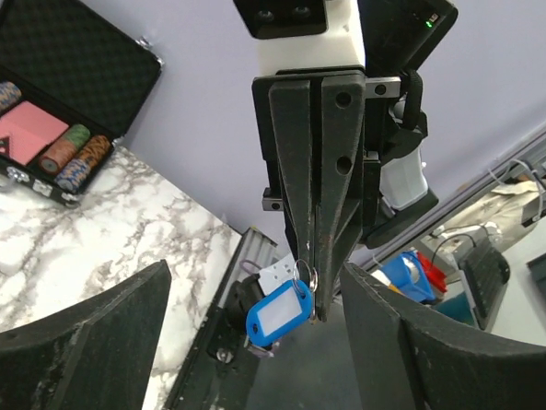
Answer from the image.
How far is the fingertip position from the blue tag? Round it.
0.04 metres.
